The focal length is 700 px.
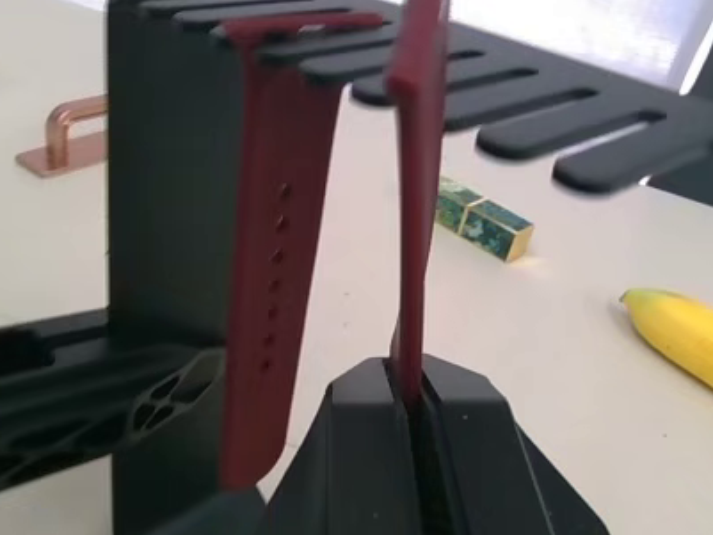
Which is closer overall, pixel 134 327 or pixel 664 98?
pixel 664 98

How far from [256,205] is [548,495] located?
0.07 metres

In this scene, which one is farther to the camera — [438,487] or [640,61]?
[640,61]

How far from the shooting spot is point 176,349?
0.531 feet

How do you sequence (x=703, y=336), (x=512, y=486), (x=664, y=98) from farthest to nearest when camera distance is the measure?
(x=703, y=336), (x=664, y=98), (x=512, y=486)

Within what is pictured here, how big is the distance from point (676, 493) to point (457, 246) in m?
0.18

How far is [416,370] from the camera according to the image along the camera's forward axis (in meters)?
0.08

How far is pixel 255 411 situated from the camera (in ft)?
0.52

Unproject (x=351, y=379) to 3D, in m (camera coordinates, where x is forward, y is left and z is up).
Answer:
(0.085, 0.001, -0.014)

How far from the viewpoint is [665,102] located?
0.09 m

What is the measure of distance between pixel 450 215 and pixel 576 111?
0.35m

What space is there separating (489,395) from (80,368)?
100 millimetres

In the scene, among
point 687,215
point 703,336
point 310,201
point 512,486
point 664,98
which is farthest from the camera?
point 687,215

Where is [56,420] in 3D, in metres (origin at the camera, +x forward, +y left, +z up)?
(0.140, 0.062, -0.031)

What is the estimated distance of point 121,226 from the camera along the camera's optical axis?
0.486ft

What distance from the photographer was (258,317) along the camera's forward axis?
14.2 cm

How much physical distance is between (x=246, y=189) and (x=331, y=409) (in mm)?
56

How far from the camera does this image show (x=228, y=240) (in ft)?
0.47

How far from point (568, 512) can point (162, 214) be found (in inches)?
4.10

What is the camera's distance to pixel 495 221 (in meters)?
0.41

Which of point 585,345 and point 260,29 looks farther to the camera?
point 585,345

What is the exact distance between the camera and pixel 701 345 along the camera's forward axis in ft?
1.15

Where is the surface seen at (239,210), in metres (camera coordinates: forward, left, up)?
(0.125, 0.021, 0.010)
